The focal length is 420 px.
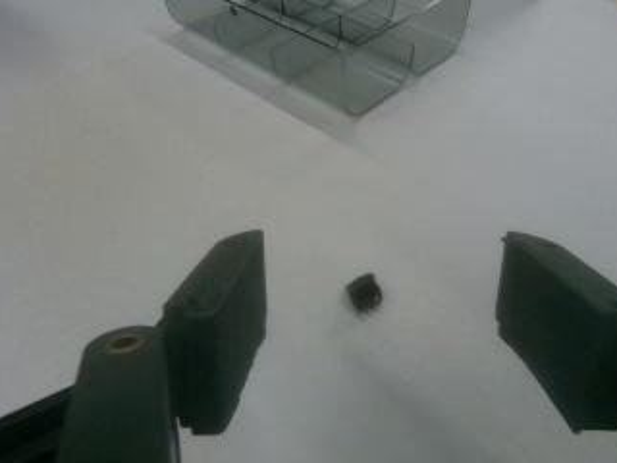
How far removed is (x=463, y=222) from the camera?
19.3 centimetres

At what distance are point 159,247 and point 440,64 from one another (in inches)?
8.43

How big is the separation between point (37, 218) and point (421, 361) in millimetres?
195

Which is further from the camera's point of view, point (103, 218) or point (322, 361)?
point (103, 218)

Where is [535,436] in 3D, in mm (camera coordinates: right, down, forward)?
(77, 70, 135)

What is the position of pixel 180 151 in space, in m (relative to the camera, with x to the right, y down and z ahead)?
(-0.071, -0.045, 0.241)

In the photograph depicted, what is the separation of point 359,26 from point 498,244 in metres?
0.19

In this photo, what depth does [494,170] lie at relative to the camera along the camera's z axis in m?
0.21

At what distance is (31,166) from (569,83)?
326 millimetres

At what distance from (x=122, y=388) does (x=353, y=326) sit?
11.7 centimetres

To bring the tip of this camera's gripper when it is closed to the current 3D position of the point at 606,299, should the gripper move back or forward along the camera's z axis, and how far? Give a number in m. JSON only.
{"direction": "back", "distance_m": 0.045}

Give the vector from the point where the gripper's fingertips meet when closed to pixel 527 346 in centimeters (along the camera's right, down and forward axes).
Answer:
(2.7, 1.6, -2.7)

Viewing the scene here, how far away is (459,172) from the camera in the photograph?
213mm

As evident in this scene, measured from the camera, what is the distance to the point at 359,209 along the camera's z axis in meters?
0.20

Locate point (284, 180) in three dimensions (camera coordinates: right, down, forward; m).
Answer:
(-0.012, -0.027, 0.220)

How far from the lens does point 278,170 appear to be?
225 mm

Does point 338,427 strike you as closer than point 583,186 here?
Yes

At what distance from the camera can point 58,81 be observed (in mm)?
299

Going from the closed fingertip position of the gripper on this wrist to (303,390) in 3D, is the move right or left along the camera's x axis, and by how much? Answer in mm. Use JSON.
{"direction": "left", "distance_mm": 20}

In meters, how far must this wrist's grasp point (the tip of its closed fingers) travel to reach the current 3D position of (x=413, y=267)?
0.07

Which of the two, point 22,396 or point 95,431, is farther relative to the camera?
point 22,396

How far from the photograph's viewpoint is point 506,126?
23.3cm

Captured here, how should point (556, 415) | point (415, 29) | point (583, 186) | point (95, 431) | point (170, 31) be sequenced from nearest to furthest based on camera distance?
1. point (95, 431)
2. point (556, 415)
3. point (583, 186)
4. point (415, 29)
5. point (170, 31)

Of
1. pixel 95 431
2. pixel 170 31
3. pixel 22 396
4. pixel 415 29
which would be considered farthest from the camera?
pixel 170 31

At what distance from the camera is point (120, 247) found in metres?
0.20

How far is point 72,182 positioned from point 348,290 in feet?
0.53

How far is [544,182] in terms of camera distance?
204 millimetres
